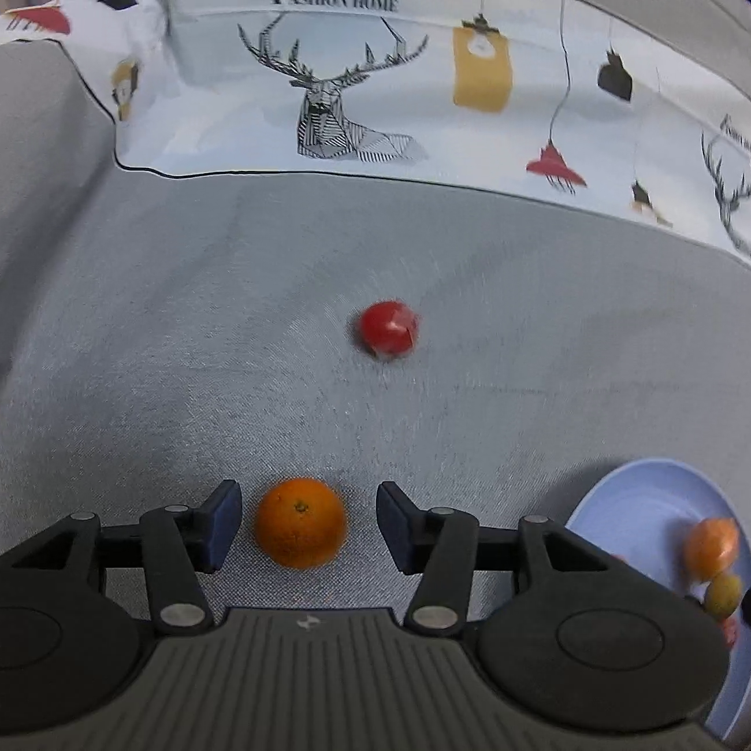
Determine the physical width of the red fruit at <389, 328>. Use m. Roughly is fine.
Approximately 0.03 m.
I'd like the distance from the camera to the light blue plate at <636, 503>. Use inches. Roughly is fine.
Approximately 7 in.
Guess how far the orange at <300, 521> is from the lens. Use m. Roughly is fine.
Approximately 0.16 m.
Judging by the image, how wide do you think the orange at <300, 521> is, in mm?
Approximately 38 mm.
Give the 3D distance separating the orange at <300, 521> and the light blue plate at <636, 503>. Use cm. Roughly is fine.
Approximately 19 cm.
